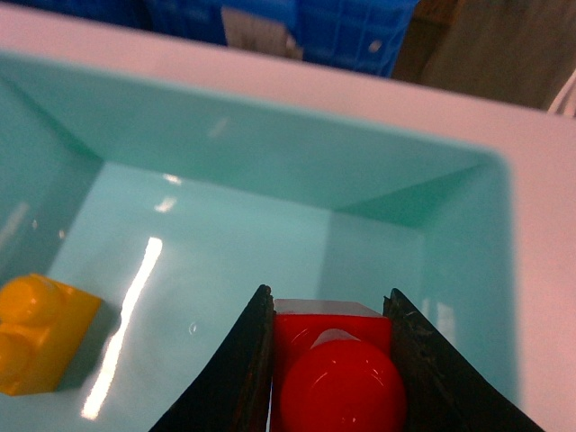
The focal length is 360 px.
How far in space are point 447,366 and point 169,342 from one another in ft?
0.679

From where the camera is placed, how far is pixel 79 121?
24.6 cm

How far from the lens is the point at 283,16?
355 mm

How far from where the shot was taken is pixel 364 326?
8.6 cm

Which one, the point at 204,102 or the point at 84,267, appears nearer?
the point at 204,102

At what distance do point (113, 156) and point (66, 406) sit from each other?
0.174m

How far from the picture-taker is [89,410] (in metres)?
0.222

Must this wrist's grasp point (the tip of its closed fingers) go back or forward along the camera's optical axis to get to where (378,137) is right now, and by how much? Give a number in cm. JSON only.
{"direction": "forward", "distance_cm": 9.4}

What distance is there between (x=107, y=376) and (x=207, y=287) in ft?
0.269

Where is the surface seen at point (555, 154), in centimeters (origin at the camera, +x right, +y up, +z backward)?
(23.1, 6.2, -31.6)

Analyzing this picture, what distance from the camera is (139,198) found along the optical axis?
11.01 inches

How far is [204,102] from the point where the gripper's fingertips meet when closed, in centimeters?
14.7

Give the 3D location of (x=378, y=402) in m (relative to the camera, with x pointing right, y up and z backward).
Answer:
(0.017, -0.035, -0.070)

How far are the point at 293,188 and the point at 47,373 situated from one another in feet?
0.623

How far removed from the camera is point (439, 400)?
0.071 m

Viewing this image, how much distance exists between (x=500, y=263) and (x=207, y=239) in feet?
0.620

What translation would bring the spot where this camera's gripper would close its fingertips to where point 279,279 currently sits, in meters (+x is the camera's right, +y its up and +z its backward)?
(-0.019, -0.016, -0.156)

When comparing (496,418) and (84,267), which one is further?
(84,267)

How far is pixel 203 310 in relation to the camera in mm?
247

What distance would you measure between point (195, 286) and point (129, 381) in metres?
0.071

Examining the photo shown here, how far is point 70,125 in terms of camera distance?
0.252m

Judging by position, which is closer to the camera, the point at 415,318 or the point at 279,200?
the point at 415,318

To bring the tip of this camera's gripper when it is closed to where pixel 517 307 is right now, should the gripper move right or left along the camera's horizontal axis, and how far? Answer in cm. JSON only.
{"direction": "right", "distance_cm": 8.9}

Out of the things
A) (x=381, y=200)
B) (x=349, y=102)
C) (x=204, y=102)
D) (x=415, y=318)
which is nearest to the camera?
(x=415, y=318)

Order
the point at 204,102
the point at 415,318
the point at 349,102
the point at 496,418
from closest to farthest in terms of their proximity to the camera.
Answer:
the point at 496,418 < the point at 415,318 < the point at 204,102 < the point at 349,102

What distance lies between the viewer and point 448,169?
8.01 inches

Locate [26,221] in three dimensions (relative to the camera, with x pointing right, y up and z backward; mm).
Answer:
(-197, 2, -266)
